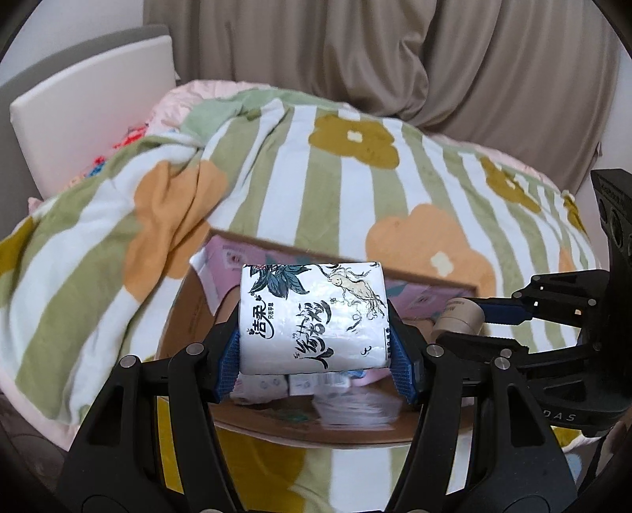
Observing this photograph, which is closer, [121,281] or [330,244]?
[121,281]

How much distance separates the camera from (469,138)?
863 mm

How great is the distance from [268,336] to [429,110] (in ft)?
3.058

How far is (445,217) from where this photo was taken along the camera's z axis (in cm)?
46.3

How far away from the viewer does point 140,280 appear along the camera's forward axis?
267 millimetres

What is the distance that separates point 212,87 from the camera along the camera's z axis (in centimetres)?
69.5

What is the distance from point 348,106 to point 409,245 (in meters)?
0.588

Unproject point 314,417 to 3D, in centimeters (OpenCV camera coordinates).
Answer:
(-0.2, 16.8, 18.7)

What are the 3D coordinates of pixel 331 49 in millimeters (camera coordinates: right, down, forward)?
(52, -663, 648)

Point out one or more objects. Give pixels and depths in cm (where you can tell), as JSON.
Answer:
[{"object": "open cardboard box", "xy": [185, 315], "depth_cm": 19.9}, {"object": "white tissue pack", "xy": [311, 315], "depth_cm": 9.0}, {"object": "green-and-white striped blanket", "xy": [276, 177], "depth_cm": 45.7}, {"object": "white headboard panel", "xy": [91, 110]}]

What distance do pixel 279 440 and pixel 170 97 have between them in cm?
82.2

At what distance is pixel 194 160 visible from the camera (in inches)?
15.53

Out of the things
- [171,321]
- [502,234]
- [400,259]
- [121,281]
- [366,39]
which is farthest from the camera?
[366,39]

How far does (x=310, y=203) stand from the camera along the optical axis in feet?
1.426

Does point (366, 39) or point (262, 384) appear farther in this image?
point (366, 39)

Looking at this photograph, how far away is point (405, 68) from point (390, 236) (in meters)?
0.644

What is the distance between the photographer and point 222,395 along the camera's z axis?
64mm

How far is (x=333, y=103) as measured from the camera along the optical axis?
0.726 m
